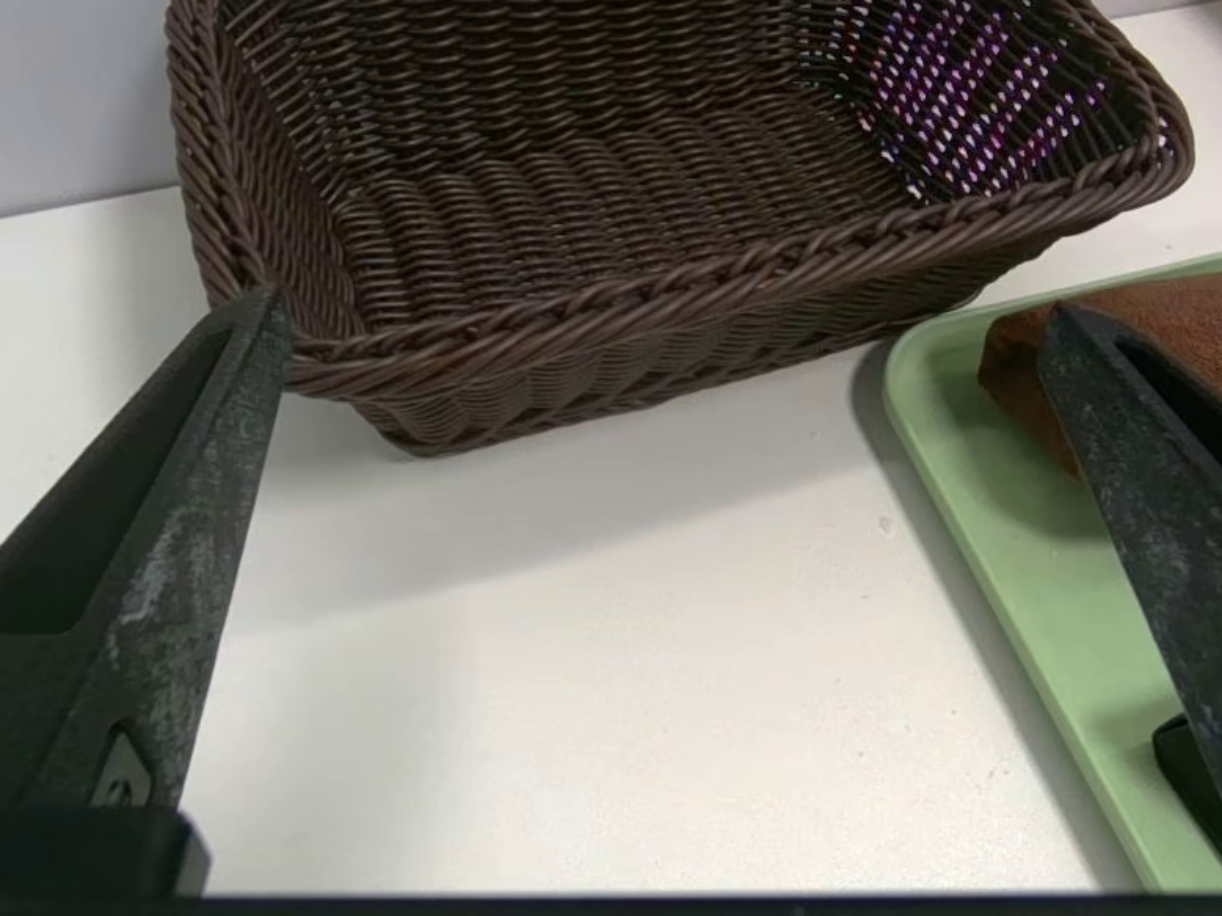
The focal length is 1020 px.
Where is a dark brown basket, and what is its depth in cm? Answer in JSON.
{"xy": [629, 134], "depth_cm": 43.5}
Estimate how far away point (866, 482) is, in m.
0.34
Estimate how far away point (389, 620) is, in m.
0.31
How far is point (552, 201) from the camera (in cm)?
41.1
